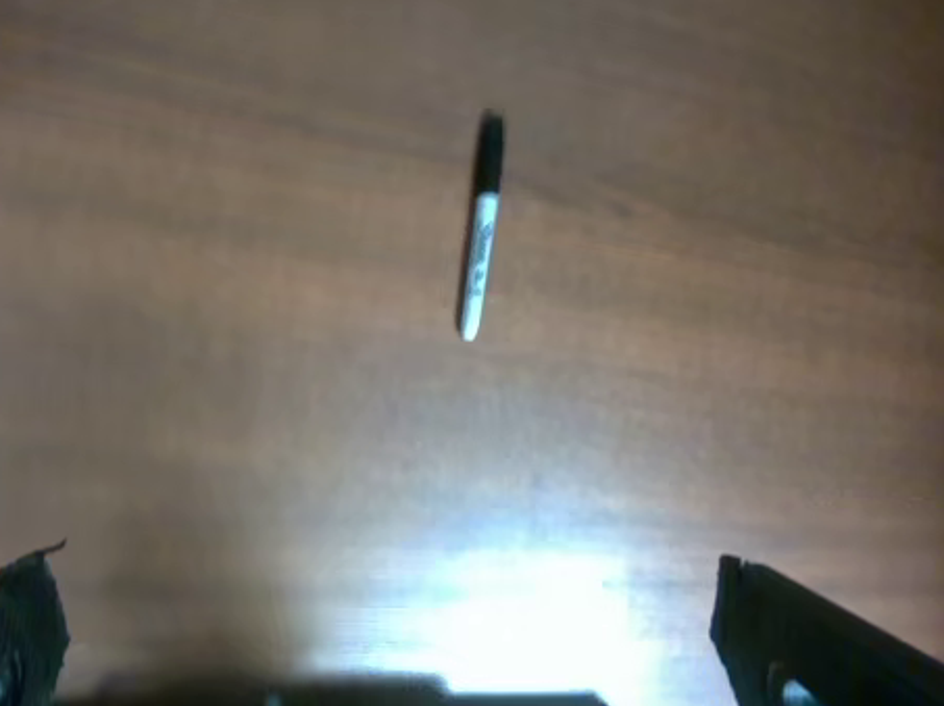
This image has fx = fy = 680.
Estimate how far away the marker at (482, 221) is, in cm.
42.3
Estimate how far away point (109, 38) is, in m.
0.364
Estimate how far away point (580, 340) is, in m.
0.435
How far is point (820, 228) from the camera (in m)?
0.484
